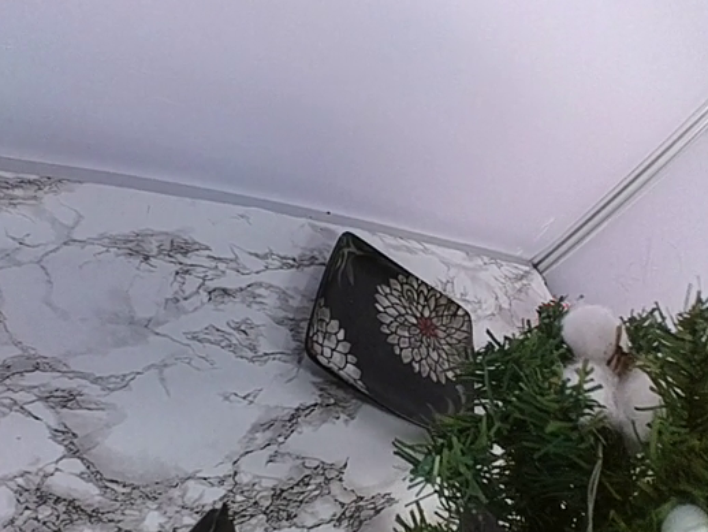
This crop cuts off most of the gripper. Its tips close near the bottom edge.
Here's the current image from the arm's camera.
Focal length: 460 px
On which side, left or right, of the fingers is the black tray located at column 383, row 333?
Right.
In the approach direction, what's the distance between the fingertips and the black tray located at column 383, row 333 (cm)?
34.4 centimeters.
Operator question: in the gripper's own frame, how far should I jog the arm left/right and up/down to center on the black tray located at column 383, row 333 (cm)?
4.0 centimeters to the right, then 14.6 centimeters down.
